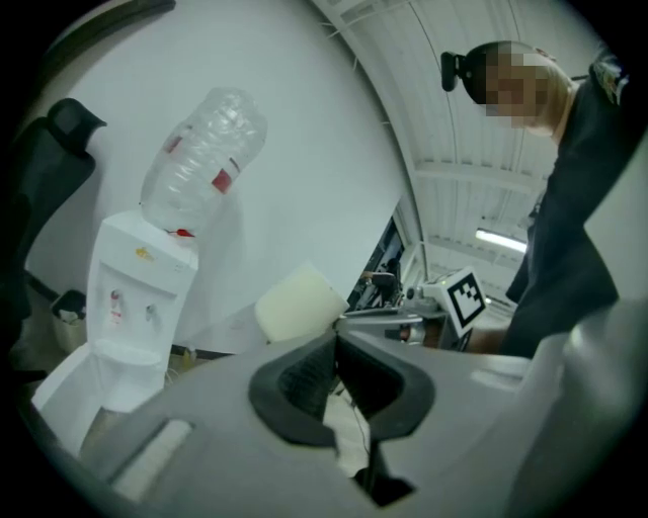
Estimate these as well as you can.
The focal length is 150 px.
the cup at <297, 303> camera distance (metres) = 0.16
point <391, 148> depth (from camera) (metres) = 1.51
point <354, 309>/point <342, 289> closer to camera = point <342, 289>
